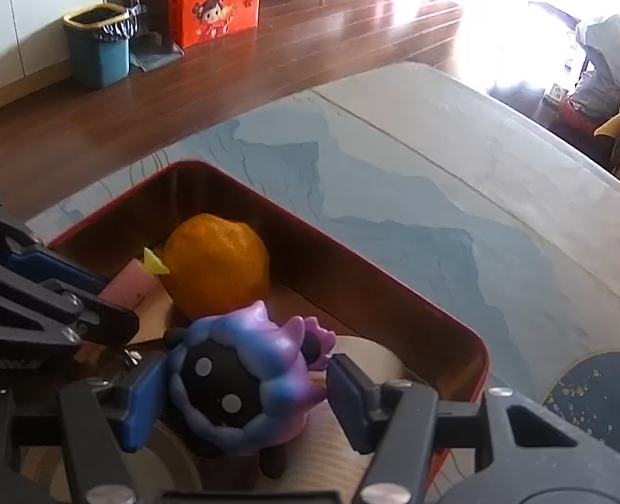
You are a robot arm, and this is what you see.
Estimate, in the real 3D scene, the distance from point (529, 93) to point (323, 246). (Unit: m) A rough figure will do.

2.8

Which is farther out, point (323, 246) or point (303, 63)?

point (303, 63)

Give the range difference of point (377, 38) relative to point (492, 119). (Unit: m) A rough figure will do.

2.0

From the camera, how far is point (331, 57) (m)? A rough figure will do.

2.2

